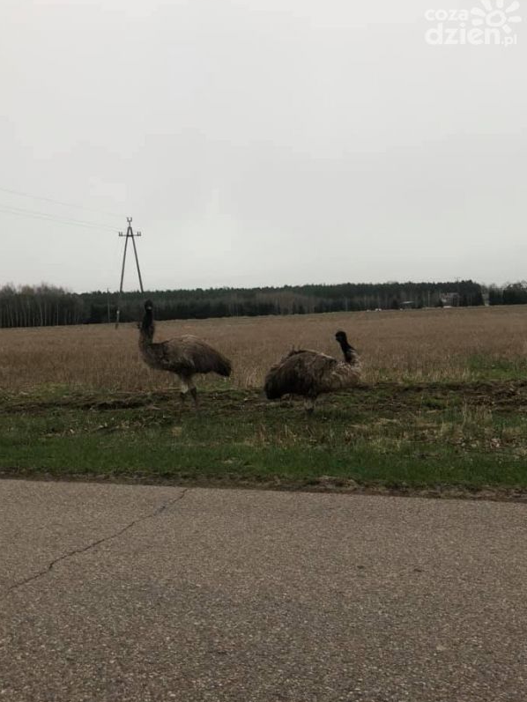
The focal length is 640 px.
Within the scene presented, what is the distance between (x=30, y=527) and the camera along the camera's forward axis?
5.99 meters

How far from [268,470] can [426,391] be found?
27.3 ft

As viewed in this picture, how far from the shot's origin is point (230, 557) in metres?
5.10

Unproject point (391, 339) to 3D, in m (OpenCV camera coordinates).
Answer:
(7.10, -0.63, 35.42)

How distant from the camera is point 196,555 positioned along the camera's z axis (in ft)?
16.9

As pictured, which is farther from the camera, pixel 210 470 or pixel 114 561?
pixel 210 470

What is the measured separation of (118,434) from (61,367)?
41.2 feet

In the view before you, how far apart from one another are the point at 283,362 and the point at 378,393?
11.1ft

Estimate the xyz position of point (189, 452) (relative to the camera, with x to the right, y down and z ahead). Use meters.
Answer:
(-1.05, 1.45, 9.15)

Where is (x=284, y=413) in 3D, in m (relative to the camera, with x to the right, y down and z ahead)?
(0.42, 1.28, 13.03)

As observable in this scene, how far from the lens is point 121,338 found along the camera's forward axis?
47869 mm

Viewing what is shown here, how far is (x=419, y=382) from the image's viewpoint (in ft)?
54.6

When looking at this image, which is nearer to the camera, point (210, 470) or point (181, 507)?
point (181, 507)

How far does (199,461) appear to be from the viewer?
8609 millimetres

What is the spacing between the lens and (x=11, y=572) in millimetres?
4882

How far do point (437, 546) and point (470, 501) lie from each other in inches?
58.2

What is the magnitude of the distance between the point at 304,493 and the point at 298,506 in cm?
55

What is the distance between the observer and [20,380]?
65.6ft

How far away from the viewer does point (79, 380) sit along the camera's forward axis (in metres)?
19.1

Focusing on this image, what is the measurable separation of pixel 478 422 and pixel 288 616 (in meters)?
8.03

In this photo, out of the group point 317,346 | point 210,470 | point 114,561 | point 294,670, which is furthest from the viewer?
point 317,346

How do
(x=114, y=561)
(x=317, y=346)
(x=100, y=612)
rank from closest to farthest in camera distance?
(x=100, y=612), (x=114, y=561), (x=317, y=346)

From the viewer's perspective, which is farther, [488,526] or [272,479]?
[272,479]
